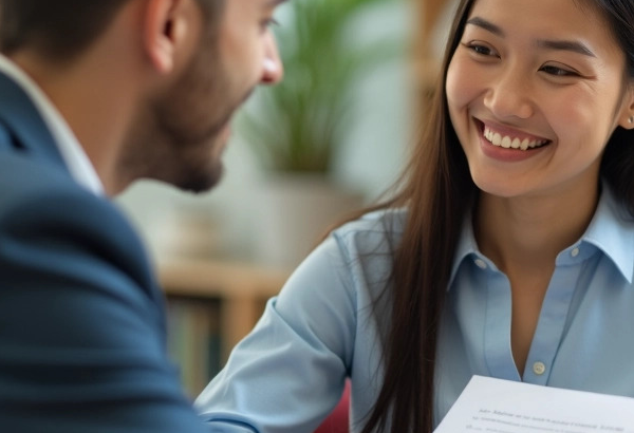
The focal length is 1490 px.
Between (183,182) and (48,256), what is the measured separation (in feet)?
0.93

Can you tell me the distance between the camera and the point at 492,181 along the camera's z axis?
186 cm

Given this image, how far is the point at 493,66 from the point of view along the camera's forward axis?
1.89 meters

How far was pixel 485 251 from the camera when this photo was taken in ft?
6.44

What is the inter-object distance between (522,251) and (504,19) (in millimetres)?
312

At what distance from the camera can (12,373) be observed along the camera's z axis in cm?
101

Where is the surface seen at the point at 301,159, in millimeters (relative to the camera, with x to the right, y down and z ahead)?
(-40, -151, 3987)

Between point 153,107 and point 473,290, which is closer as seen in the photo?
point 153,107

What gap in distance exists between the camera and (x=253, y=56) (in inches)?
49.5

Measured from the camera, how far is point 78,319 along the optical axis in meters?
1.02

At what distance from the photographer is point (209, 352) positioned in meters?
3.96

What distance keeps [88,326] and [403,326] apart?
34.9 inches

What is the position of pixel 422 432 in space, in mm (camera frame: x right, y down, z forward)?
(130, 268, 1841)

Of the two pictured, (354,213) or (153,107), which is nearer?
(153,107)

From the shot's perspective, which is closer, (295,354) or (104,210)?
(104,210)

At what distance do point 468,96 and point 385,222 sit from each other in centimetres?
21

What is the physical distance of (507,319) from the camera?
6.15 ft

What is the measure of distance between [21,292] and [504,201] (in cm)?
105

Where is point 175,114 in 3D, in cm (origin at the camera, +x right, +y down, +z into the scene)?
(-12, -8, 123)

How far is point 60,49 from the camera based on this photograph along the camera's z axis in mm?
1194

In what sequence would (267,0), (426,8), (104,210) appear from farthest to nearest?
(426,8) > (267,0) > (104,210)

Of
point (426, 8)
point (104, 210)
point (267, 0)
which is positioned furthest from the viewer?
point (426, 8)

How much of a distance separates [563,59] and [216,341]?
7.39 feet
